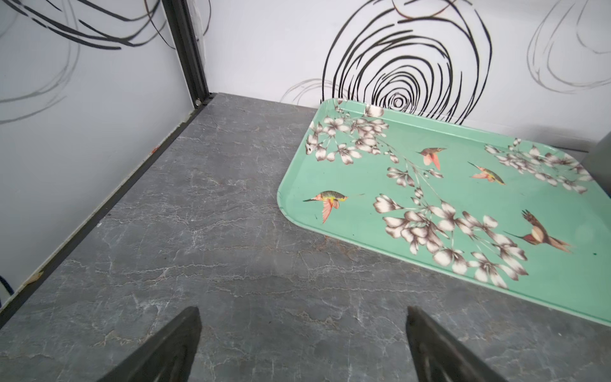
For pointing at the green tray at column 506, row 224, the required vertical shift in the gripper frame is down.
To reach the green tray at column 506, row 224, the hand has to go right.
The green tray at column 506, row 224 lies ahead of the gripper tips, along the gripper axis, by 16.8 centimeters.
